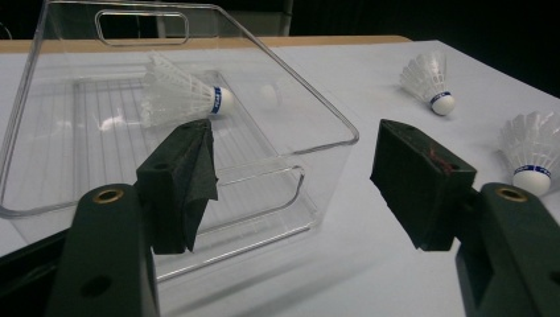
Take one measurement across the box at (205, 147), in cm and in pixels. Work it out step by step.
Real size ≈ 17.1 cm
Edge pixels: (18, 93), (334, 185)
Size in the image = sqrt((334 - 18)^2 + (185 - 93)^2) = 329 px
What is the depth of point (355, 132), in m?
0.16
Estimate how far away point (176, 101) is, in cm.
25.3
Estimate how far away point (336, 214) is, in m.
0.21
